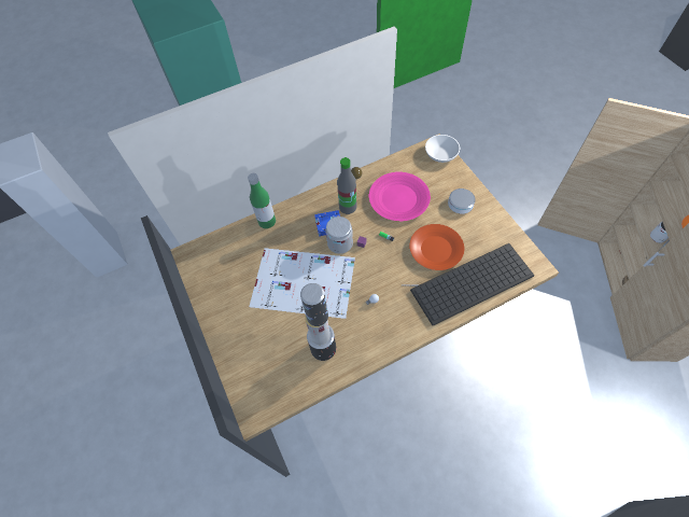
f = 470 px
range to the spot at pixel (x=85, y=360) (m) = 2.26
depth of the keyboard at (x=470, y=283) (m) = 1.43
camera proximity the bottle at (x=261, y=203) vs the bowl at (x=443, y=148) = bottle
